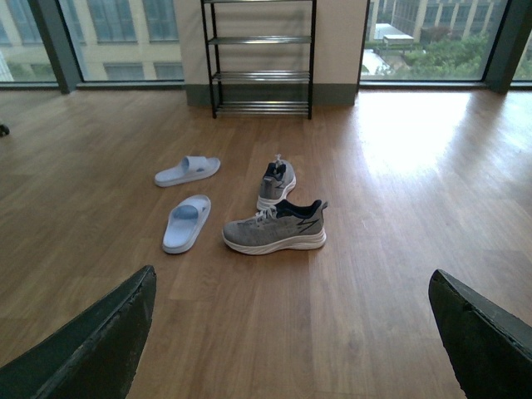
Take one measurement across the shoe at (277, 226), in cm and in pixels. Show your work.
Real span ≈ 25.1 cm
Edges: (223, 232), (322, 222)
Apparent span = √((322 - 223)² + (232 - 222)²) = 100 px
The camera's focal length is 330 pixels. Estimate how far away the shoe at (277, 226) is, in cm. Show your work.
Depth = focal length × real span / apparent span = 330 × 25.1 / 100 = 82.8 cm
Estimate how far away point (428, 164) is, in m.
1.223
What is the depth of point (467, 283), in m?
0.733
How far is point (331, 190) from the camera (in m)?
1.073
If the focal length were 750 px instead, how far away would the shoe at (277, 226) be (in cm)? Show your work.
Depth = focal length × real span / apparent span = 750 × 25.1 / 100 = 188.2 cm
